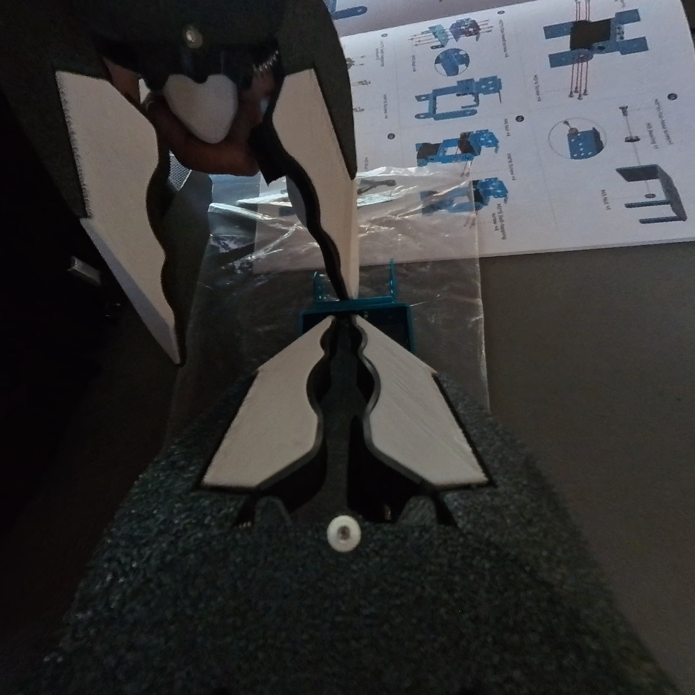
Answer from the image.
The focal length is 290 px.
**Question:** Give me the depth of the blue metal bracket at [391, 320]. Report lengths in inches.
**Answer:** 6.3in

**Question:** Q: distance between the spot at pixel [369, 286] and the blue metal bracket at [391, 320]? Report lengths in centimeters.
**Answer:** 3.0cm

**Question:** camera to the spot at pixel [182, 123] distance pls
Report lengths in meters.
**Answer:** 0.131m

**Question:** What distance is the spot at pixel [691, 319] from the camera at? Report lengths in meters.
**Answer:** 0.150m

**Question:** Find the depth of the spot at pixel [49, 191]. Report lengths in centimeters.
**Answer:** 14.7cm

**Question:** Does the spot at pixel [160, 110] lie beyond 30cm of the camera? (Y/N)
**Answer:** N

